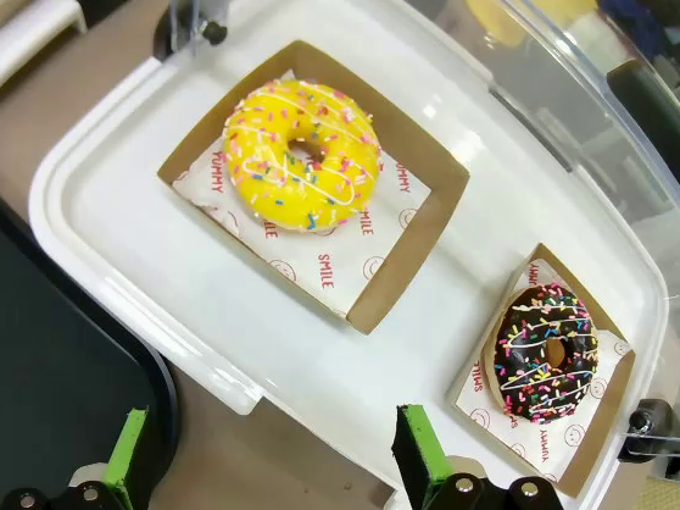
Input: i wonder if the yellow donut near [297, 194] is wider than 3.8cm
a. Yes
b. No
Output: a
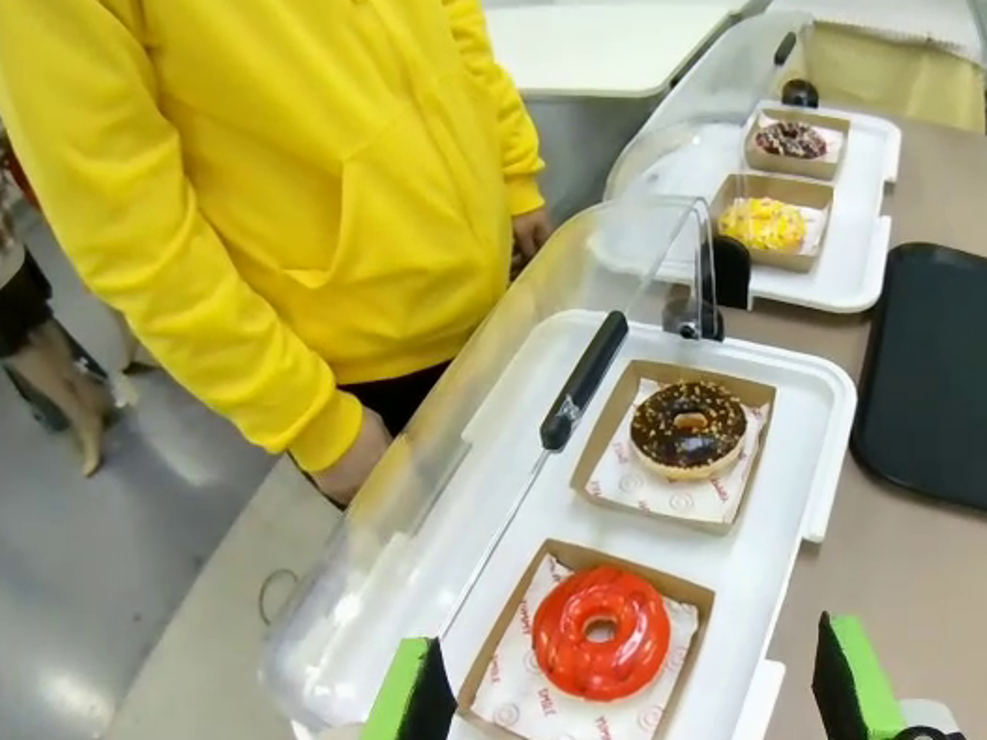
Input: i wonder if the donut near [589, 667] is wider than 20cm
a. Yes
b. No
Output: b
